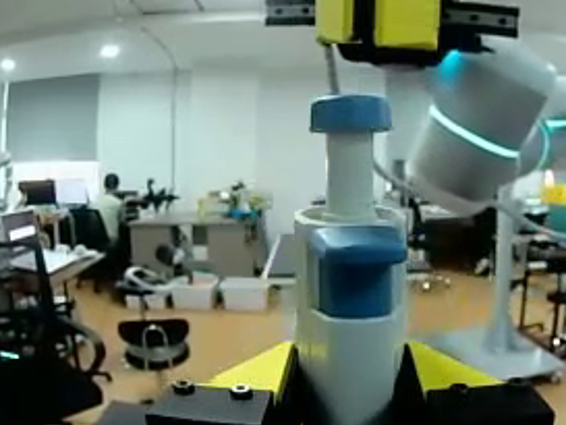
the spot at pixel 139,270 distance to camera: 2.7 metres
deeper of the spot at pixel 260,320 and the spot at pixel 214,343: the spot at pixel 260,320
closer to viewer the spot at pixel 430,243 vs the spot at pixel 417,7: the spot at pixel 417,7
